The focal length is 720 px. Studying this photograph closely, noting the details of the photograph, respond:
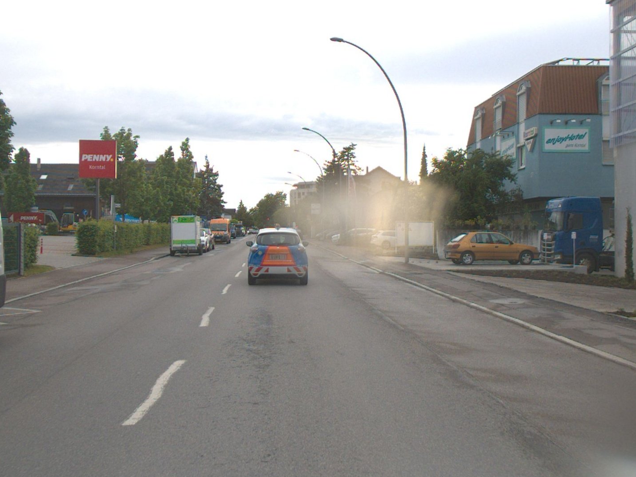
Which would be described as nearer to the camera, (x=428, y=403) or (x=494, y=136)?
(x=428, y=403)

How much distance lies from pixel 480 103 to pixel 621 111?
2353cm

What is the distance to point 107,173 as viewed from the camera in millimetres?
39487

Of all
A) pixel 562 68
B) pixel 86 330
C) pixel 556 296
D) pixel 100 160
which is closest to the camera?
pixel 86 330

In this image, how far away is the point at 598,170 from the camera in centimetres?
4448

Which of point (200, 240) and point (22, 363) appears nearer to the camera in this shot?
point (22, 363)

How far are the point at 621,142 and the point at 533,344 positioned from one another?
26.8 m

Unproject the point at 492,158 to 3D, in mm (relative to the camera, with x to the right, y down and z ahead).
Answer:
(10961, -4800, 45344)

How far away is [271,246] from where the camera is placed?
19602mm

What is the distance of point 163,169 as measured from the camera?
218 feet

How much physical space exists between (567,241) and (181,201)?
4019 cm

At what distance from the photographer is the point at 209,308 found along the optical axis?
1420 cm

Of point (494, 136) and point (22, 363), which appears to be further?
point (494, 136)

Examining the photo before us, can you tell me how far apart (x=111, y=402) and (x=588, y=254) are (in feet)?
105

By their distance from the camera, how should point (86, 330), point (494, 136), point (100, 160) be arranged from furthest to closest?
point (494, 136) → point (100, 160) → point (86, 330)

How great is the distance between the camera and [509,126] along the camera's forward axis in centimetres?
4930

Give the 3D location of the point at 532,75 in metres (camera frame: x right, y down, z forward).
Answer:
(13.76, -10.01, 46.57)

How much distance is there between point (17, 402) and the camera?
6613mm

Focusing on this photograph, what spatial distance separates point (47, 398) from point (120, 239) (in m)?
37.4

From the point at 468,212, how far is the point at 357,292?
94.9ft

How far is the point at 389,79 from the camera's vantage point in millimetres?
33230

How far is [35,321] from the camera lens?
13.1m

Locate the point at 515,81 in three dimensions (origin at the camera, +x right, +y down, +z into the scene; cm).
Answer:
(1351, -1025, 4946)
